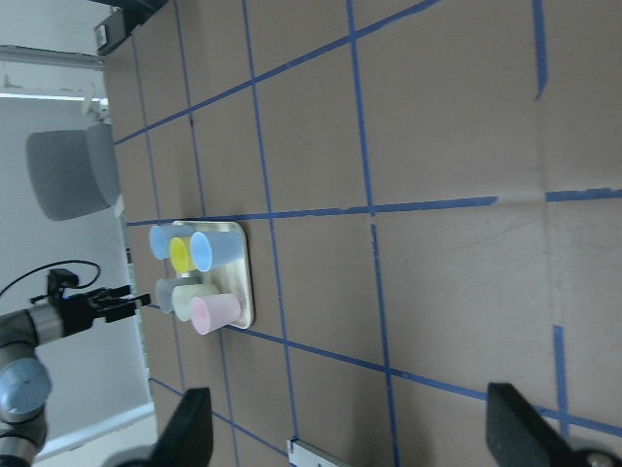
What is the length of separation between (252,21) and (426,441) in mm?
722

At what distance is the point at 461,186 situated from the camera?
0.537 meters

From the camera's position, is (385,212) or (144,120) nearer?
(385,212)

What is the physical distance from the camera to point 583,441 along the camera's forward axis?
47.3 cm

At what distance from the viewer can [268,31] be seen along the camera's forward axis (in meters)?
0.751

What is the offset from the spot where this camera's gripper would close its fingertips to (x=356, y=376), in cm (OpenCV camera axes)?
(5.6, 16.7, 55.4)

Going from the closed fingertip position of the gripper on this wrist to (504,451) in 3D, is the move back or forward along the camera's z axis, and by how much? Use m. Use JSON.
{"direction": "back", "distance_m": 0.028}

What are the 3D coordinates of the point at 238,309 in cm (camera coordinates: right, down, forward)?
(-15.3, 15.6, 92.7)

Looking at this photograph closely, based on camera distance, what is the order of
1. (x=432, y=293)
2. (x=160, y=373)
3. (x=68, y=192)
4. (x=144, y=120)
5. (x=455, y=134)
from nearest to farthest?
(x=455, y=134)
(x=432, y=293)
(x=144, y=120)
(x=160, y=373)
(x=68, y=192)

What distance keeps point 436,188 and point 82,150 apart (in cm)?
193.1

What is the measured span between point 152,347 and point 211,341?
1.249 feet

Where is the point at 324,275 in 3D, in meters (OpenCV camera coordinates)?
(0.018, 0.069, 0.739)

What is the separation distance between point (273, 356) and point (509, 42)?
66.1 centimetres

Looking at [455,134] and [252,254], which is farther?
[252,254]

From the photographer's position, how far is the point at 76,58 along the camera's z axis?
1.267m

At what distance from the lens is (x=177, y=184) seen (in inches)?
42.33

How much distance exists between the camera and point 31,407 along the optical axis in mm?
693

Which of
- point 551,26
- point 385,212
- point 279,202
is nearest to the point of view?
point 551,26

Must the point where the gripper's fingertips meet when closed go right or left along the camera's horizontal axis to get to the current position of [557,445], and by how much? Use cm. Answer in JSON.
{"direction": "right", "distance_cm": 4.8}

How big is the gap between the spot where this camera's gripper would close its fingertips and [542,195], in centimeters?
39.6

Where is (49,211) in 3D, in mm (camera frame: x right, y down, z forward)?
(-1133, -94, 1936)

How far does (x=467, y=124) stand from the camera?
518 millimetres

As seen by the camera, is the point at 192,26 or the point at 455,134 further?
the point at 192,26

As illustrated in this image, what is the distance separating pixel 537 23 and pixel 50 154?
205.0 cm

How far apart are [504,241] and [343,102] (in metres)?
0.300

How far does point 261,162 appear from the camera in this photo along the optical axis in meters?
0.819

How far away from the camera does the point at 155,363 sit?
4.400 feet
